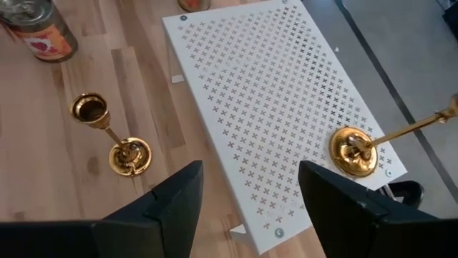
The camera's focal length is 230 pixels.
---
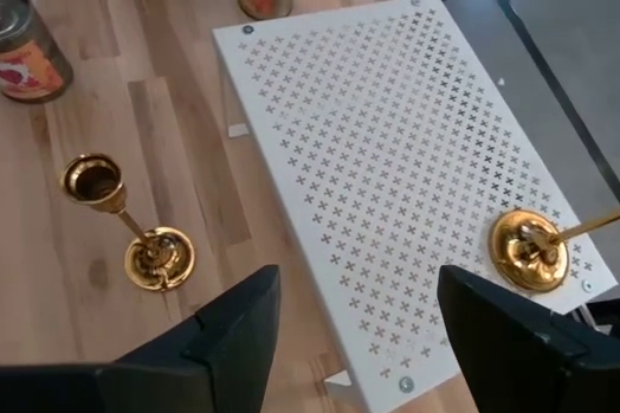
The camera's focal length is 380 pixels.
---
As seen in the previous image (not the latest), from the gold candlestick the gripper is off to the right.
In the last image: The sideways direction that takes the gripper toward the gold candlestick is left.
